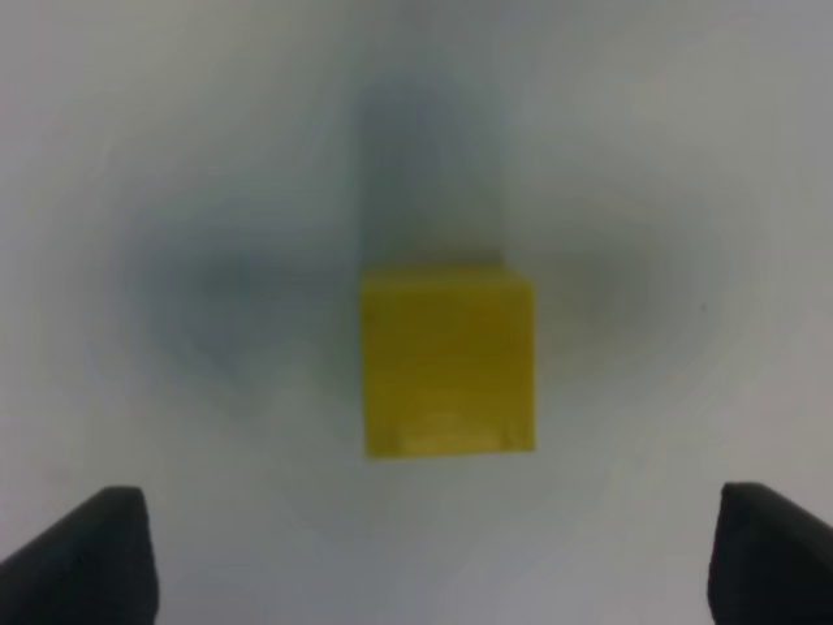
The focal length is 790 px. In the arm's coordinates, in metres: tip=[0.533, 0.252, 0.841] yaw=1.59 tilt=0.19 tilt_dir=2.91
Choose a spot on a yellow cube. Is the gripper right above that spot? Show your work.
Yellow cube: at (447, 332)
Where the gripper would land: (425, 397)
Offset right in the image ≈ 0.005 m
Offset up in the image ≈ 0.015 m
Image right, in the arm's axes = (cos(yaw), sin(yaw)) = (cos(1.59), sin(1.59)) = (-0.019, 1.000)
Image up, in the arm's axes = (-sin(yaw), cos(yaw)) = (-1.000, -0.019)
Move = offset right × image right + offset up × image up = 0.005 × (-0.019, 1.000) + 0.015 × (-1.000, -0.019) = (-0.015, 0.005) m
Target = tip + move = (0.533, 0.252) + (-0.015, 0.005) = (0.518, 0.257) m
Distance to move = √((-0.015)² + 0.005²) = 0.016 m
Lined up (within 0.02 m)? 0.016 < 0.02, so yes
